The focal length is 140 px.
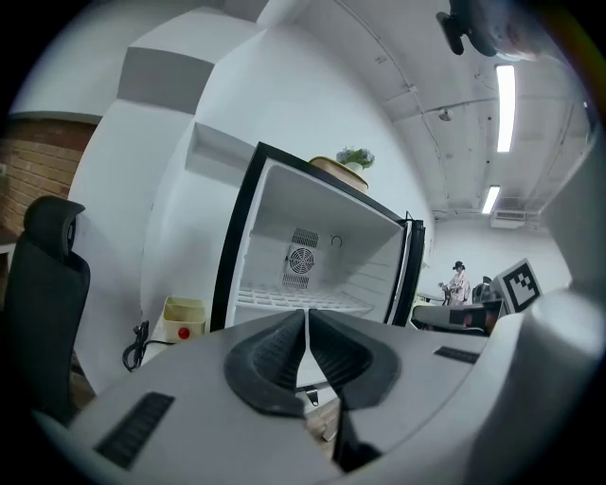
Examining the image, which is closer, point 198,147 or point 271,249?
point 271,249

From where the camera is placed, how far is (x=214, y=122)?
0.398 metres

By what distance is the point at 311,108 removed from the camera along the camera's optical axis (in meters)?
0.625

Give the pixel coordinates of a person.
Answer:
[459,281]

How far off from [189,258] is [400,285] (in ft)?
2.378

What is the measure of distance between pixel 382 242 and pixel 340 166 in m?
0.243

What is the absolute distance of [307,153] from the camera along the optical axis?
0.633 metres

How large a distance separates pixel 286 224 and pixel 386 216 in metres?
0.266

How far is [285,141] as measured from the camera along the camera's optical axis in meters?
0.567

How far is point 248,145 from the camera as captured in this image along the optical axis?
1.614ft

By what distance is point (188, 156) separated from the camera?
1.513 ft

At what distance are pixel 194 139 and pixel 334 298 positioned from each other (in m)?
0.797

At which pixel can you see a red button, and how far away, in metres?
(184, 333), 0.253 metres

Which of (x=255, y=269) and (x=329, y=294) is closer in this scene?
(x=255, y=269)

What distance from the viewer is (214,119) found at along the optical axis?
395 mm

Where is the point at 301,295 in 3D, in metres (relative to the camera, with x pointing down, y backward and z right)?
(0.153, -0.378, -0.005)

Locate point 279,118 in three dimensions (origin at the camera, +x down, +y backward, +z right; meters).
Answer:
(-0.556, -0.536, -0.109)

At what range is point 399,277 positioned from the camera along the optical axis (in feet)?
1.037

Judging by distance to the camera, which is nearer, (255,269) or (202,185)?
(255,269)
